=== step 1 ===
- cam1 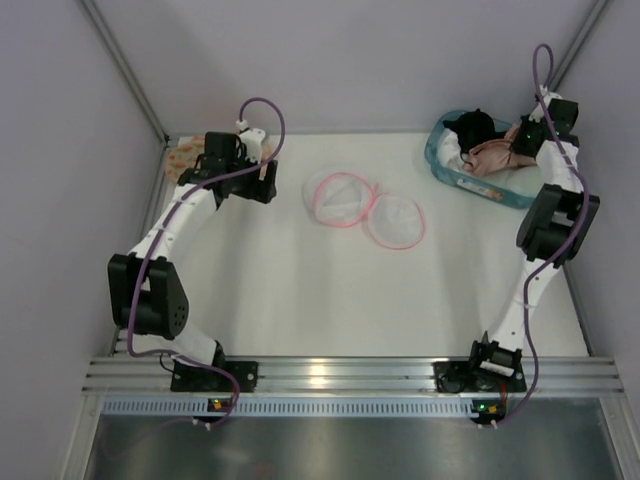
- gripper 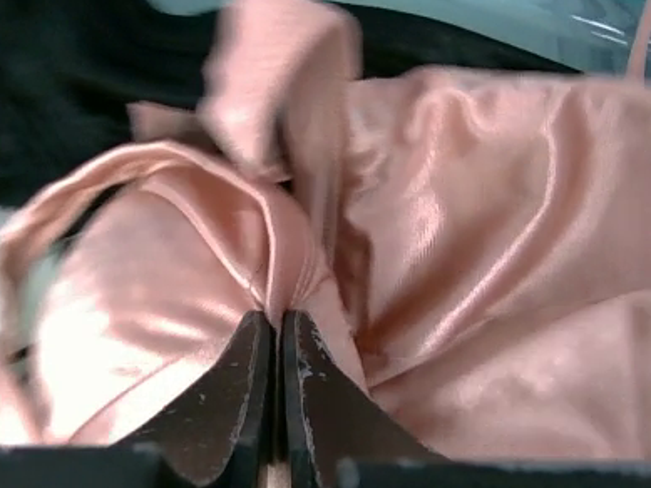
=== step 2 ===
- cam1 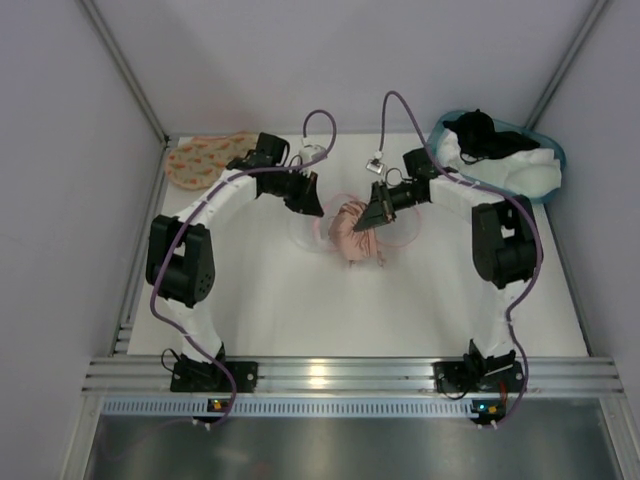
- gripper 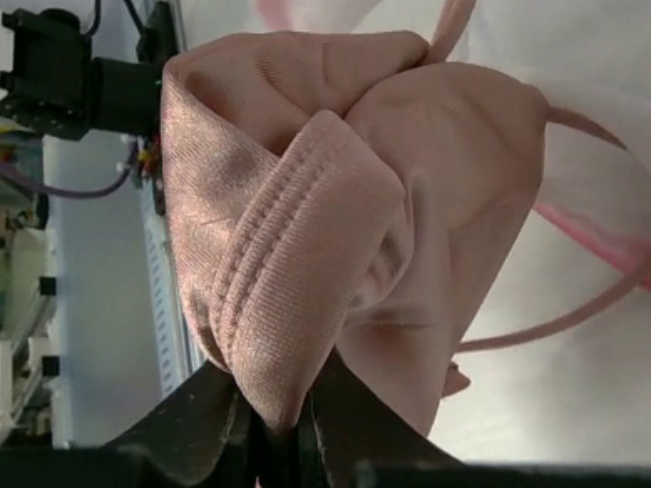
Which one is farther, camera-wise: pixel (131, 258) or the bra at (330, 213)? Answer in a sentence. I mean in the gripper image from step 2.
Comparing the bra at (330, 213) and pixel (131, 258), the more distant object is pixel (131, 258).
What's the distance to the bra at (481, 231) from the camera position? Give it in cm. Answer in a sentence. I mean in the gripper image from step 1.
The bra at (481, 231) sits 14.5 cm from the camera.
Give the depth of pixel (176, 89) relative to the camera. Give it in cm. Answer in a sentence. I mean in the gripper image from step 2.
The depth of pixel (176, 89) is 11.6 cm.
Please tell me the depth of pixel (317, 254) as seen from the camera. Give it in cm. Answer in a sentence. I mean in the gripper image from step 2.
As far as I can tell, pixel (317, 254) is 9.4 cm from the camera.
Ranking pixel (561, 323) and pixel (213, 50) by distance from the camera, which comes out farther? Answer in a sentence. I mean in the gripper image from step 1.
Of pixel (561, 323) and pixel (213, 50), the one farther from the camera is pixel (213, 50).
